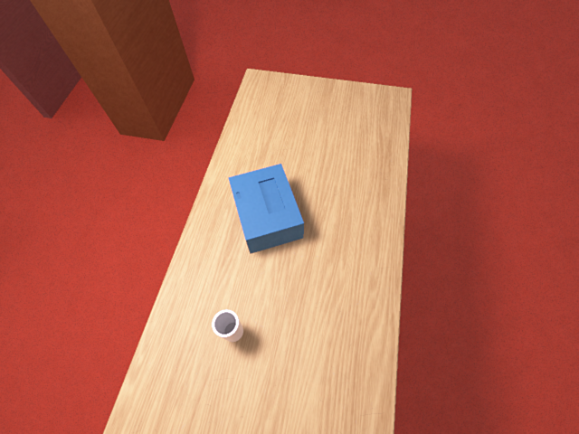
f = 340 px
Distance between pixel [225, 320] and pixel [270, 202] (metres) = 0.259 meters
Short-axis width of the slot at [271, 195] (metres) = 0.037 meters
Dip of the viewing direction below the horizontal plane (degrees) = 62 degrees
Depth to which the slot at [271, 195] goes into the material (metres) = 0.006 meters
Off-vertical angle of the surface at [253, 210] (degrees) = 90 degrees
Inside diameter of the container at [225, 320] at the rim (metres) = 0.039 meters
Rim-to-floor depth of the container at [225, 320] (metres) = 0.080 meters
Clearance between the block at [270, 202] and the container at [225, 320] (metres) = 0.145 meters
